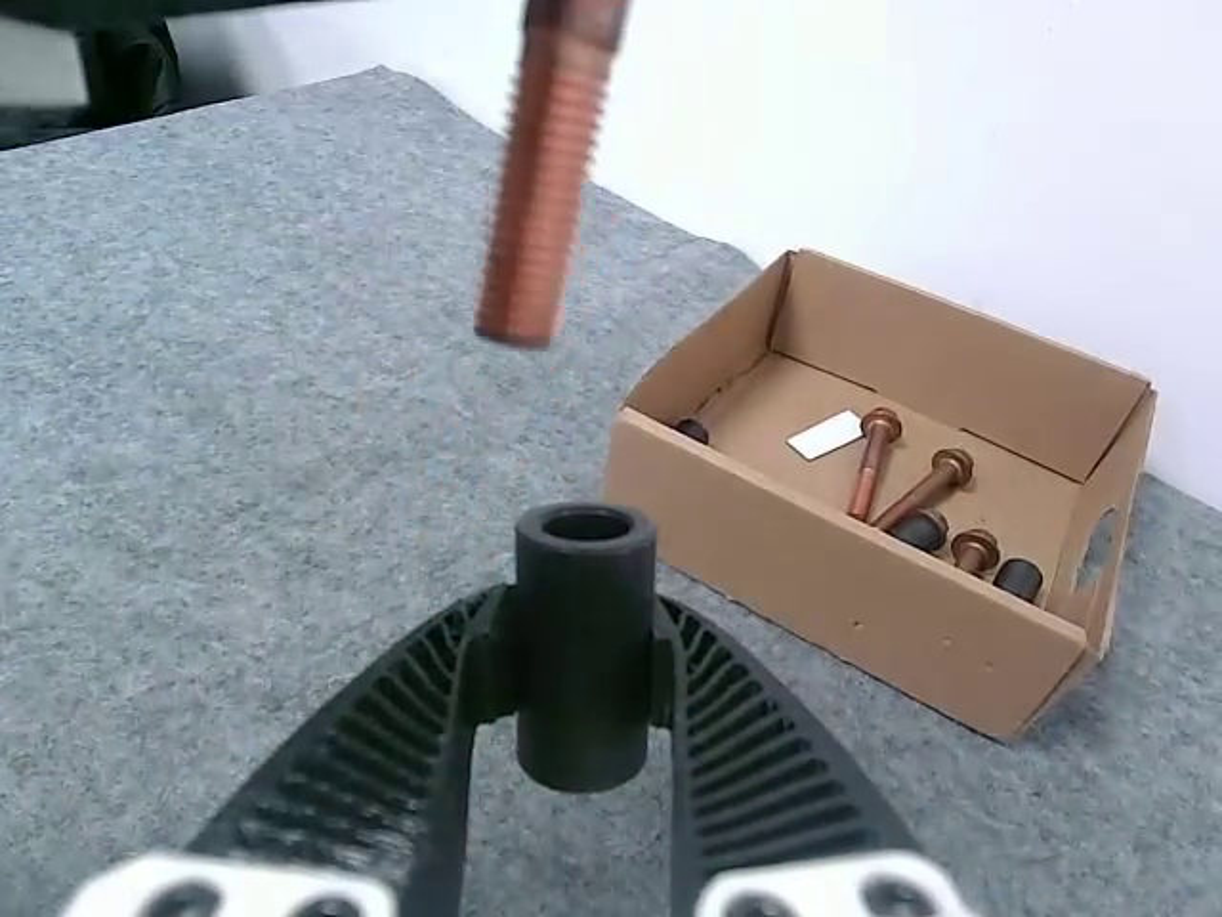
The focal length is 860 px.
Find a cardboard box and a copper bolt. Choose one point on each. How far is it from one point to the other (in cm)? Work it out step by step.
Cardboard box: pixel (825, 335), depth: about 47.5 cm
Copper bolt: pixel (881, 425), depth: about 43.7 cm
Gap across the image: about 5.5 cm
Depth gap = 47.5 - 43.7 = 3.8 cm
Distance = sqrt(gap across the image^2 + depth gap^2) = sqrt(5.5^2 + 3.8^2) = 6.7 cm
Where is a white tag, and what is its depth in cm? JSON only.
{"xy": [837, 430], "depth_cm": 45.0}
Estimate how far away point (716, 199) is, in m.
0.569
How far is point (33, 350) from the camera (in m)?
0.420
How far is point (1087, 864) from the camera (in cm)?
29.9
